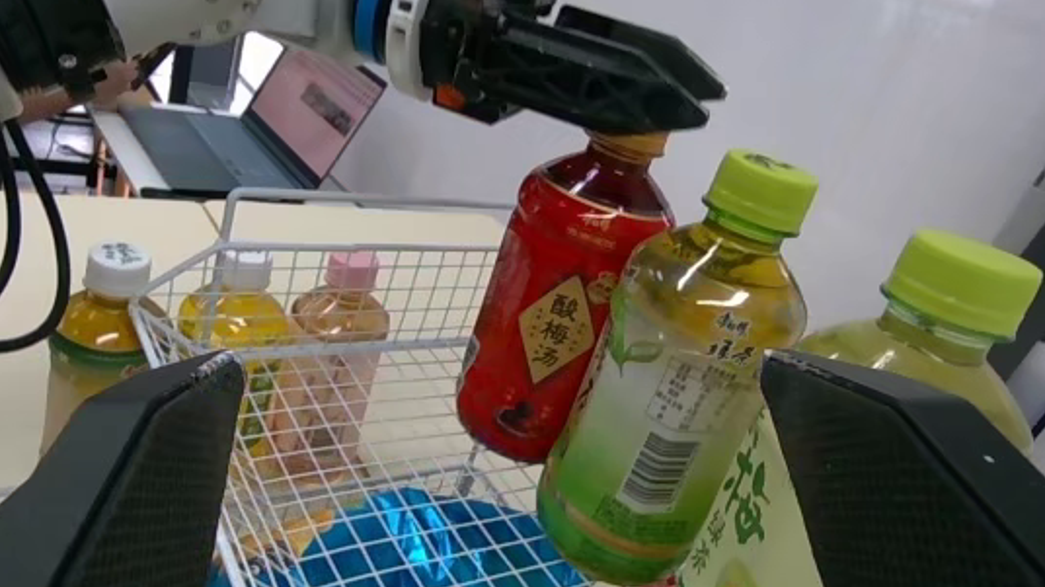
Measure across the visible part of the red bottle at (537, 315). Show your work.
Physical span ~ 13.7 cm
Opposite edges: (473, 435), (635, 135)
Span in the image = sqrt((635 - 473)**2 + (435 - 135)**2) = 341 px
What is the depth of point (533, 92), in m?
0.266
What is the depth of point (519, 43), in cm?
25.7
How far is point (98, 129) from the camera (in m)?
1.121
